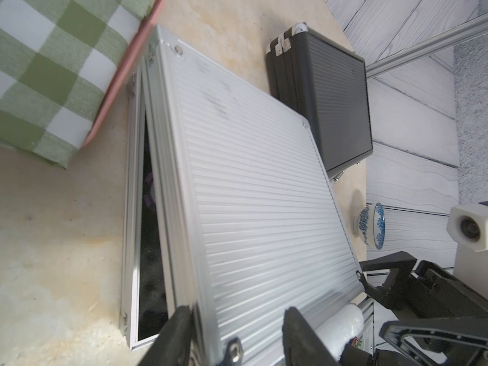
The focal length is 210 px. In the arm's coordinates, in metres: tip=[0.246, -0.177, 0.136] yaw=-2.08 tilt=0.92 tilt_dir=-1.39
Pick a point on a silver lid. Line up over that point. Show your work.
Silver lid: pixel (248, 191)
Going straight down, the gripper lands at: (222, 308)
Error right in the picture ≈ 0.038 m
Error up in the picture ≈ 0.055 m
Picture right, in the arm's axes = (cos(yaw), sin(yaw)) = (cos(-2.08), sin(-2.08)) = (-0.487, -0.873)
Picture up, in the arm's axes = (-sin(yaw), cos(yaw)) = (0.873, -0.487)
Move = error right × picture right + error up × picture up = 0.038 × (-0.487, -0.873) + 0.055 × (0.873, -0.487) = (0.030, -0.060) m
New position = tip + move = (0.246, -0.177) + (0.030, -0.060) = (0.276, -0.237) m
Distance to move = √(0.030² + (-0.060)²) = 0.067 m
Lined up before moving (within 0.02 m)? 0.067 ≥ 0.02, so no
